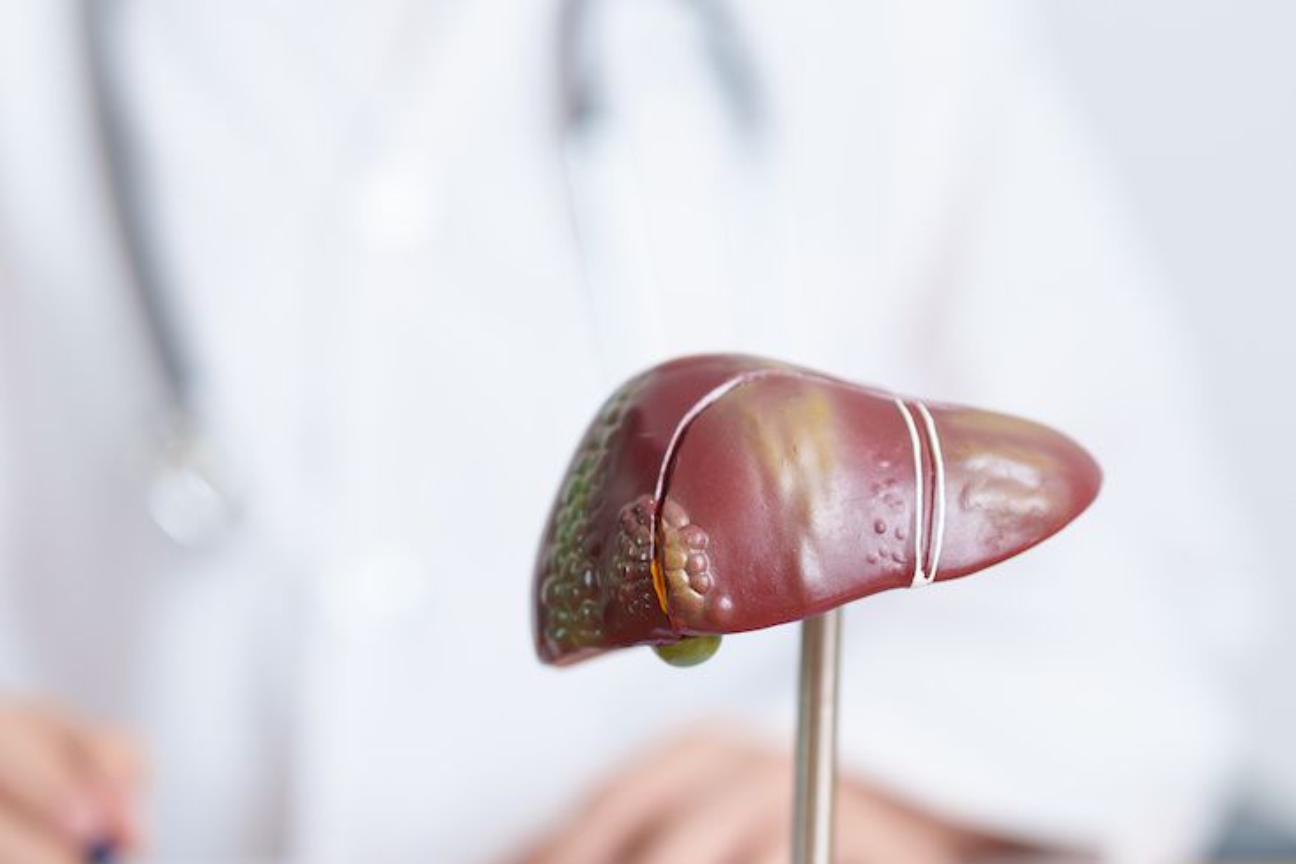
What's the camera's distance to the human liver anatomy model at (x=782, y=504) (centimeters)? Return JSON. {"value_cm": 58.9}
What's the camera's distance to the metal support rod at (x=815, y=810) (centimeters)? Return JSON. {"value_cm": 64.6}
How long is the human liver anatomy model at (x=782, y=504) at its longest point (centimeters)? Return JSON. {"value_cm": 10.8}
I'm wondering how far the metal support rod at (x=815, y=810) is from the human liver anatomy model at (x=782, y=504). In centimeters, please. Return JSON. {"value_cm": 8.6}
